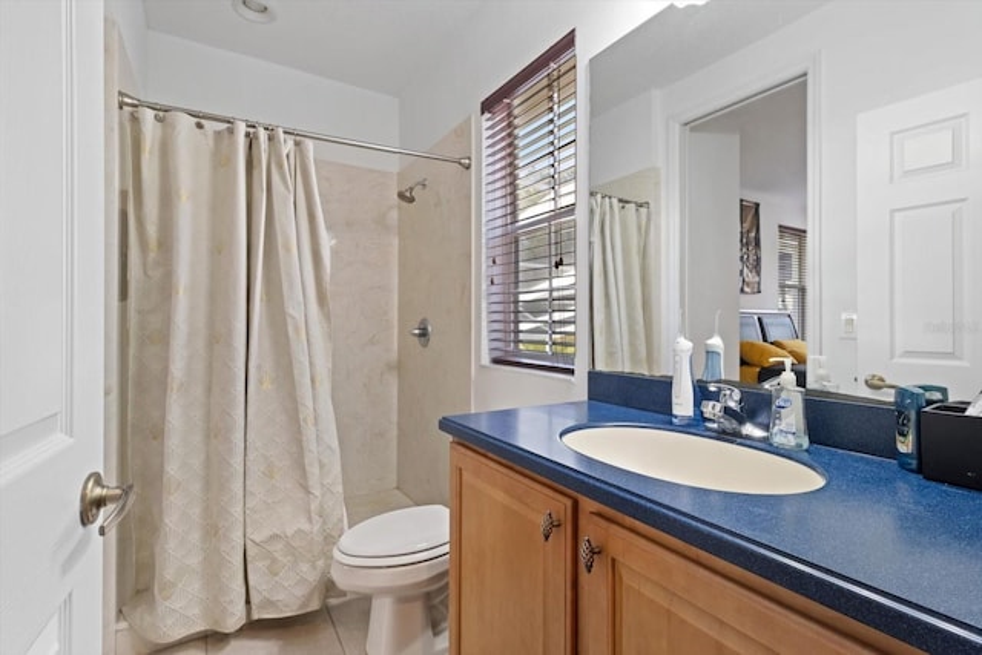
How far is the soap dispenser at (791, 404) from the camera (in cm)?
94.5
